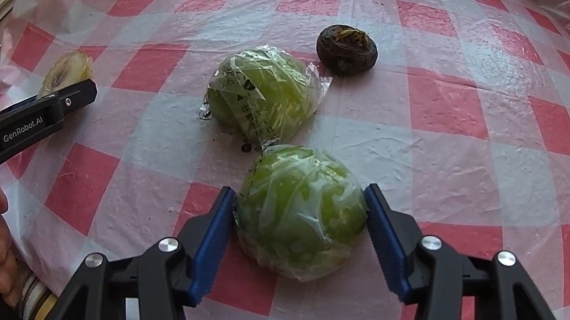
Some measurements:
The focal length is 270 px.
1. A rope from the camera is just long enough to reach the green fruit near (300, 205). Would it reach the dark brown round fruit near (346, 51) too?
No
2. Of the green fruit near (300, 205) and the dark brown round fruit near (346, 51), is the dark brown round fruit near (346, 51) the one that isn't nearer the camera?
Yes
